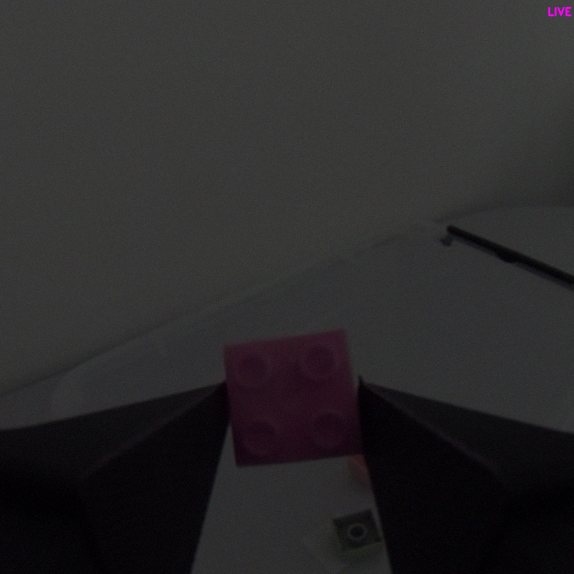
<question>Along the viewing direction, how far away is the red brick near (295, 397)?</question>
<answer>99mm</answer>
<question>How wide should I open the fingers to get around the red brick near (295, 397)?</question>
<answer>31mm</answer>
